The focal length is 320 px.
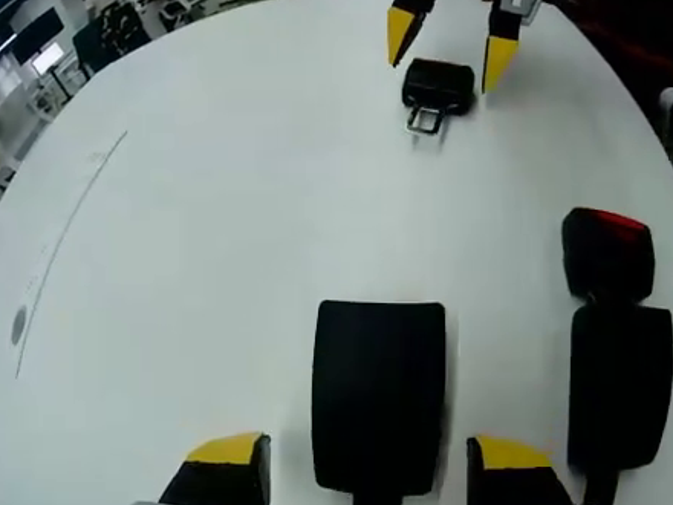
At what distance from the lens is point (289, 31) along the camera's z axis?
13.76 inches

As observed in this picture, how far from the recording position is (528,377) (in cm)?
12.1

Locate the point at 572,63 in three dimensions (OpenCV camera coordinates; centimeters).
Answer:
(24.8, -21.7, 24.0)

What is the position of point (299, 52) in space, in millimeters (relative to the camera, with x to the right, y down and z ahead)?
(-45, -217, 304)

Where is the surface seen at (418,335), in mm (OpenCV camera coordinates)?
(30, 30, 112)

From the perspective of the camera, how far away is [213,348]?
158 millimetres

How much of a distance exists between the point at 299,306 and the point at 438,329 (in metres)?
0.073

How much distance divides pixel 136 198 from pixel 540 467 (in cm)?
30.4

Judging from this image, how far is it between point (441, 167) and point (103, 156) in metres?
0.361

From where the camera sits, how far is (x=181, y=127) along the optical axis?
0.273 meters

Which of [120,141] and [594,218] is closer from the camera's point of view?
[594,218]

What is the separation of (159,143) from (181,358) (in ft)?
0.711

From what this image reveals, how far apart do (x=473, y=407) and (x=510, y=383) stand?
0.068 feet

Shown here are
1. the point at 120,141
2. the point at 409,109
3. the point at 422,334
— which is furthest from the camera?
the point at 120,141

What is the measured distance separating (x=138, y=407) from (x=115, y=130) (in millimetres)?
344

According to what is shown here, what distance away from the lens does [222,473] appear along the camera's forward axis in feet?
0.245

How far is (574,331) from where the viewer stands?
0.362 feet

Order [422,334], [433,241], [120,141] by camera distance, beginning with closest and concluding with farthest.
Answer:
1. [422,334]
2. [433,241]
3. [120,141]

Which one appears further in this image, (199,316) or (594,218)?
(199,316)

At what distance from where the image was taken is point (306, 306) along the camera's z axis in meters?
0.160

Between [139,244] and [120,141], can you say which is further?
[120,141]

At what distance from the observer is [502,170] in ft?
0.589

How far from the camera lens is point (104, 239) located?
8.78 inches
